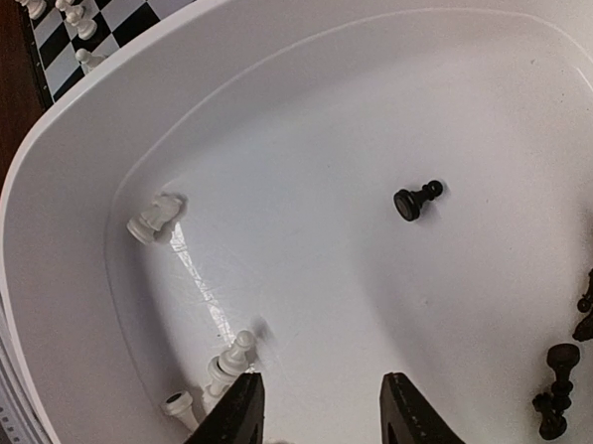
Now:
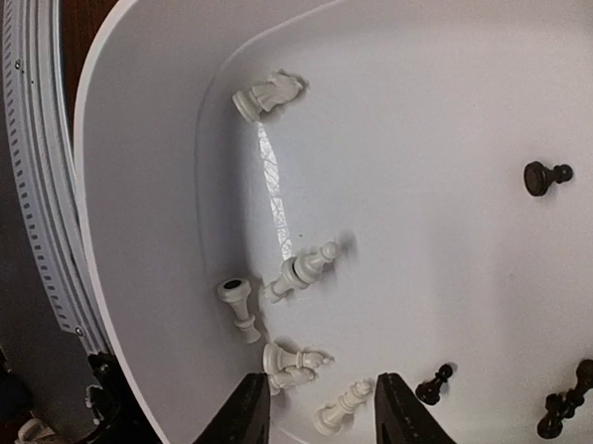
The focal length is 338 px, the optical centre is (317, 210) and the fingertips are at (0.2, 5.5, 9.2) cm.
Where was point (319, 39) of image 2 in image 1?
[183, 156]
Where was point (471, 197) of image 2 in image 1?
[354, 245]
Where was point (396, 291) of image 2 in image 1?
[323, 358]
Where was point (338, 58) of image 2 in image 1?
[203, 168]
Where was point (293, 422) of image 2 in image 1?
out of view
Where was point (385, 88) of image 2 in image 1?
[249, 180]
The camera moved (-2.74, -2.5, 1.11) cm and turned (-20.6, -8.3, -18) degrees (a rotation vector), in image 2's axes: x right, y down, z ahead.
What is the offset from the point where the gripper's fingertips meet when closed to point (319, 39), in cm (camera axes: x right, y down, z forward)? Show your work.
In image 1: (183, 156)
Lens distortion: too large to triangulate
Depth by eye ≈ 14.3 cm
Right of the camera ≈ 0.1 cm
Down from the camera ≈ -8.0 cm
Offset = (right, down, depth) − fingertips = (0.1, -8.0, 14.3) − (0.2, 5.5, 9.2) = (-0.1, -13.5, 5.1) cm
Between the fingers? no
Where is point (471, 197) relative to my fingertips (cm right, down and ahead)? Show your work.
In image 1: (354, 245)
Lens distortion: too large to triangulate
Depth by eye ≈ 14.6 cm
Right of the camera ≈ 7.2 cm
Down from the camera ≈ -0.6 cm
Offset = (right, down, depth) − fingertips = (7.2, -0.6, 14.6) − (0.2, 5.5, 9.2) = (7.0, -6.1, 5.4) cm
Between the fingers? no
